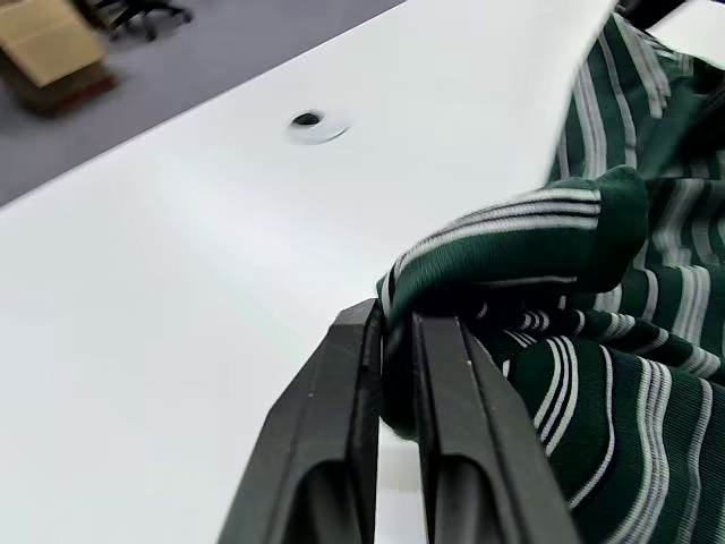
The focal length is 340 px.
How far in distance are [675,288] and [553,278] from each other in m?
0.13

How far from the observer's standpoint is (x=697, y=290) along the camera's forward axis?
0.17 meters

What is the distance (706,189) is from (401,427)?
237 millimetres

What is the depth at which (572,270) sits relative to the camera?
0.09m

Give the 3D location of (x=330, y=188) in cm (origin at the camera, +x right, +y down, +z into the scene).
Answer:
(-3.5, -8.6, 28.6)

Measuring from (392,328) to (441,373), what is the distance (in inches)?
0.92

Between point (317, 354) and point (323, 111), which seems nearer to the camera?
point (317, 354)

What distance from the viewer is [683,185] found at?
0.651 ft

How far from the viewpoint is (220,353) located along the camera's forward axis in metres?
0.20

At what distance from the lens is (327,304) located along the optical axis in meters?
0.22

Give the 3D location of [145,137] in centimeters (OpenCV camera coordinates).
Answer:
(-23.2, -15.7, 35.0)

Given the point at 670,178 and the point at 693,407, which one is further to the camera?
the point at 670,178

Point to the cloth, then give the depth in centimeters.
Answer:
(532, 273), 8.8 centimeters

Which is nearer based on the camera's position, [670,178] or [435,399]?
[435,399]

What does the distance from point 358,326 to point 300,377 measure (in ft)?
0.06

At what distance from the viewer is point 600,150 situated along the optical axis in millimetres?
237

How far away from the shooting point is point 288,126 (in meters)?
0.34

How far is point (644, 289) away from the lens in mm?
167
